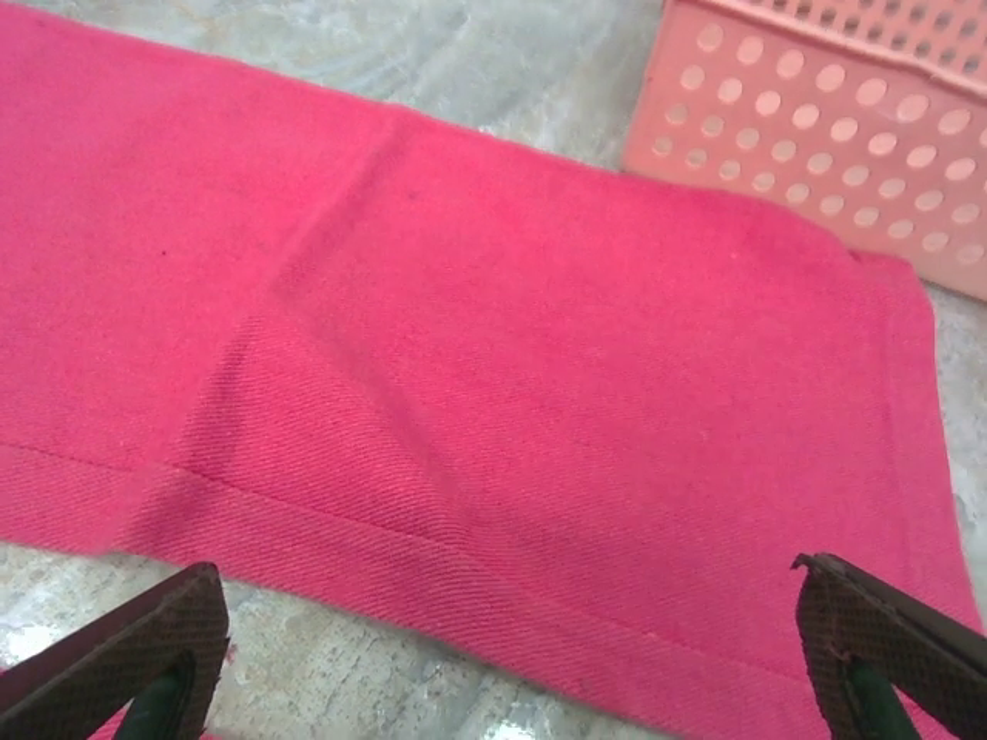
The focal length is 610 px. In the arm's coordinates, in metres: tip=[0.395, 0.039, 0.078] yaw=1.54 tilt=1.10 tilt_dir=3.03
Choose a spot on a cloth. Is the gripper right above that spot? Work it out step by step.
Cloth: at (518, 404)
Going straight down, the gripper lands at: (467, 674)
Error right in the image ≈ 0.014 m
Error up in the image ≈ 0.079 m
Image right, in the arm's axes = (cos(yaw), sin(yaw)) = (cos(1.54), sin(1.54)) = (0.031, 1.000)
Image up, in the arm's axes = (-sin(yaw), cos(yaw)) = (-1.000, 0.031)
Move = error right · image right + error up · image up = 0.014 · (0.031, 1.000) + 0.079 · (-1.000, 0.031) = (-0.079, 0.016) m
Target = tip + move = (0.395, 0.039) + (-0.079, 0.016) = (0.316, 0.055) m
Length of the move = √((-0.079)² + 0.016²) = 0.081 m
Lined up (within 0.02 m)? 0.081 ≥ 0.02, so no
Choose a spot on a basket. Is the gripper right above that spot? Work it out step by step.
Basket: at (830, 108)
Going straight down, the gripper lands at: (467, 674)
Error right in the image ≈ 0.121 m
Error up in the image ≈ 0.181 m
Image right, in the arm's axes = (cos(yaw), sin(yaw)) = (cos(1.54), sin(1.54)) = (0.031, 1.000)
Image up, in the arm's axes = (-sin(yaw), cos(yaw)) = (-1.000, 0.031)
Move = error right · image right + error up · image up = 0.121 · (0.031, 1.000) + 0.181 · (-1.000, 0.031) = (-0.177, 0.127) m
Target = tip + move = (0.395, 0.039) + (-0.177, 0.127) = (0.218, 0.166) m
Length of the move = √((-0.177)² + 0.127²) = 0.218 m
Lined up (within 0.02 m)? 0.218 ≥ 0.02, so no
